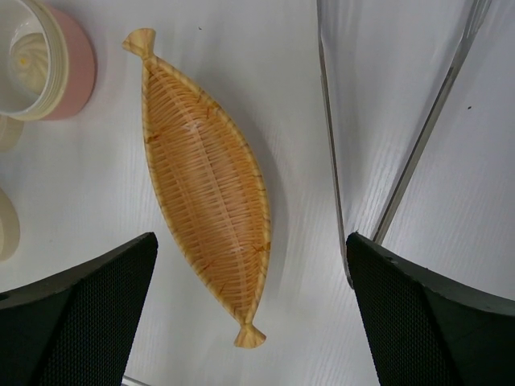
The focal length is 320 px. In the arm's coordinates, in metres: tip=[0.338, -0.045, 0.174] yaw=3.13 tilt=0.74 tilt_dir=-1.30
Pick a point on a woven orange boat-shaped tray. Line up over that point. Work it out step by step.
Woven orange boat-shaped tray: at (208, 184)
Spot straight below the gripper: (292, 190)
Offset right in the image ~ -0.084 m
Offset up in the image ~ 0.003 m
Image right, in the arm's axes = (cos(yaw), sin(yaw)) = (cos(3.13), sin(3.13)) = (-1.000, 0.012)
Image up, in the arm's axes = (-sin(yaw), cos(yaw)) = (-0.012, -1.000)
Move = offset right * image right + offset up * image up = -0.084 * (-1.000, 0.012) + 0.003 * (-0.012, -1.000) = (0.084, -0.004) m
Target = tip + move = (0.338, -0.045) + (0.084, -0.004) = (0.422, -0.049) m
Distance to move = sqrt(0.084**2 + (-0.004)**2) = 0.084 m
Lined up to begin with (within 0.02 m)? 0.084 >= 0.02, so no
